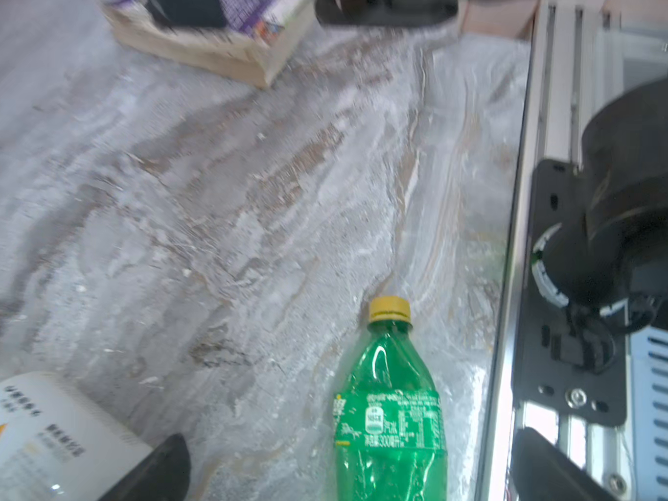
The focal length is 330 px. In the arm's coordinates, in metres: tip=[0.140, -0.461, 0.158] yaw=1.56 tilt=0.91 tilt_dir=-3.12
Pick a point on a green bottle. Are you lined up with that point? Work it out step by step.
Green bottle: pixel (391, 431)
Going straight down, the gripper lands at: (356, 439)
Error right in the picture ~ 0.020 m
Error up in the picture ~ 0.004 m
Picture right, in the arm's axes = (cos(yaw), sin(yaw)) = (cos(1.56), sin(1.56)) = (0.011, 1.000)
Picture up, in the arm's axes = (-sin(yaw), cos(yaw)) = (-1.000, 0.011)
Move = error right * picture right + error up * picture up = 0.020 * (0.011, 1.000) + 0.004 * (-1.000, 0.011) = (-0.004, 0.020) m
Target = tip + move = (0.140, -0.461) + (-0.004, 0.020) = (0.136, -0.441) m
Length of the move = sqrt((-0.004)**2 + 0.020**2) = 0.02040 m
Lined up (within 0.02 m)? 0.02040 >= 0.02, so no
